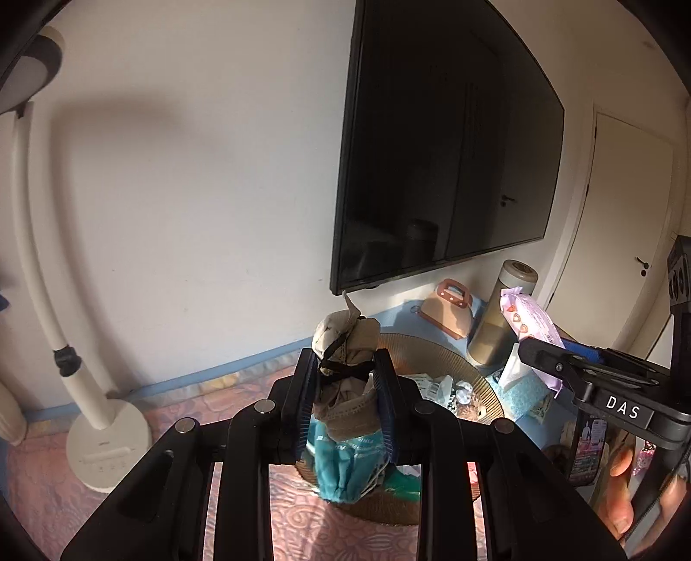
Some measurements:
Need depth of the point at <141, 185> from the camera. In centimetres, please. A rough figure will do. 22 centimetres
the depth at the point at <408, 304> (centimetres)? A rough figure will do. 62 centimetres
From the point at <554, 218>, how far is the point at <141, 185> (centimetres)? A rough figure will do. 208 centimetres
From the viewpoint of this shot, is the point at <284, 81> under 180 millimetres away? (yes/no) No
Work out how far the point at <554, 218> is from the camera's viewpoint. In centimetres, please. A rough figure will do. 136 centimetres
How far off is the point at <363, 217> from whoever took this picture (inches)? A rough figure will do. 12 inches
